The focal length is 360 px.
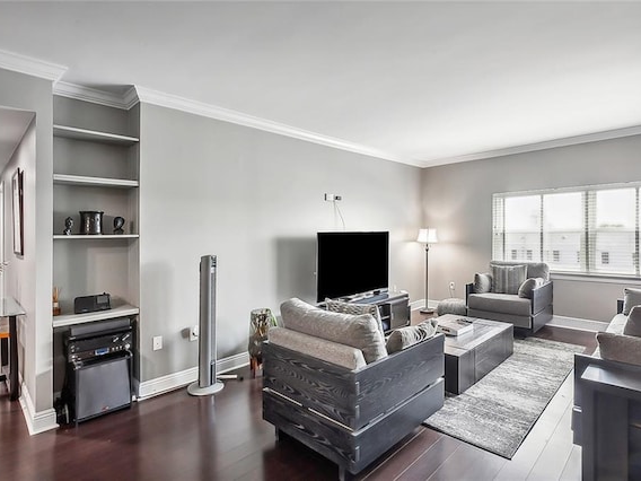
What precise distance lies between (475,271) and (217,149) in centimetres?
449

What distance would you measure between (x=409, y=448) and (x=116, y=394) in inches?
87.2

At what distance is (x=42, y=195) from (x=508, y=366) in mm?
4335

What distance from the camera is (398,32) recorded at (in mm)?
2241

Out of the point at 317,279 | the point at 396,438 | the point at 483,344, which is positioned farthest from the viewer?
the point at 317,279

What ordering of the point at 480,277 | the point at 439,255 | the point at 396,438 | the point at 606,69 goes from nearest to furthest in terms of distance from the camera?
the point at 396,438 → the point at 606,69 → the point at 480,277 → the point at 439,255

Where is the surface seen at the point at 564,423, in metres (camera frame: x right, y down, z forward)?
(1.75, 1.31, 2.54)

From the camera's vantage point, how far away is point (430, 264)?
648 centimetres

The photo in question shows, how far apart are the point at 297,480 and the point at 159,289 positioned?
200cm

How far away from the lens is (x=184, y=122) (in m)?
3.41

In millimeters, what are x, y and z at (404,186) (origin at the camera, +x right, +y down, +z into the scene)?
(1437, -913, 6114)

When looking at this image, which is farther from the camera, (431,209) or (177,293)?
(431,209)

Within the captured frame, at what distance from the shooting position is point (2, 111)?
261 centimetres

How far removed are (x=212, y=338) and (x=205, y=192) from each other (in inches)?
54.7

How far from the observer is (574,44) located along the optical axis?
238 centimetres

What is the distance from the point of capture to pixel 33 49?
2.43 metres

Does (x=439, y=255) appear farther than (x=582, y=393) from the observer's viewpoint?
Yes

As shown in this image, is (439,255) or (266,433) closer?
(266,433)

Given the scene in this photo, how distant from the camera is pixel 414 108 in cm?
366

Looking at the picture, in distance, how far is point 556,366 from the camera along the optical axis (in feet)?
11.8

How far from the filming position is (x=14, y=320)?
3.08 metres

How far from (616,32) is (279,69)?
226 centimetres

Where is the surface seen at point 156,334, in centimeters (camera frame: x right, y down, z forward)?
(-145, 83, 322)
